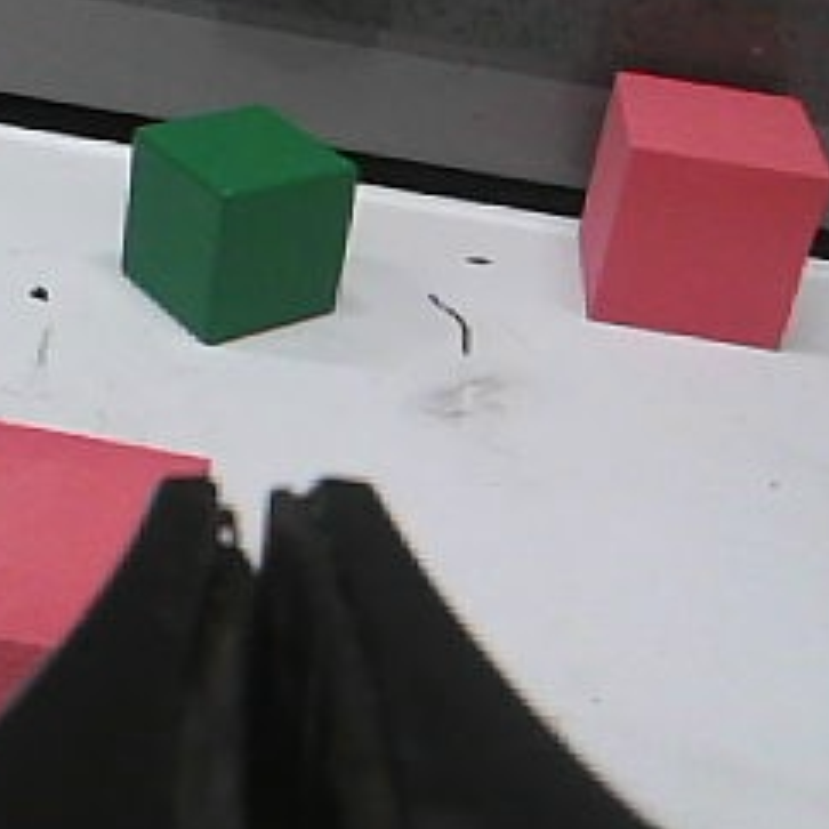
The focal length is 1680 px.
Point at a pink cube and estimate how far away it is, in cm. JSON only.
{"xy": [710, 176], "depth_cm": 49.3}
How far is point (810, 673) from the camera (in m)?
0.389
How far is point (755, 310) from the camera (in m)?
0.511
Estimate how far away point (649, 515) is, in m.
0.434
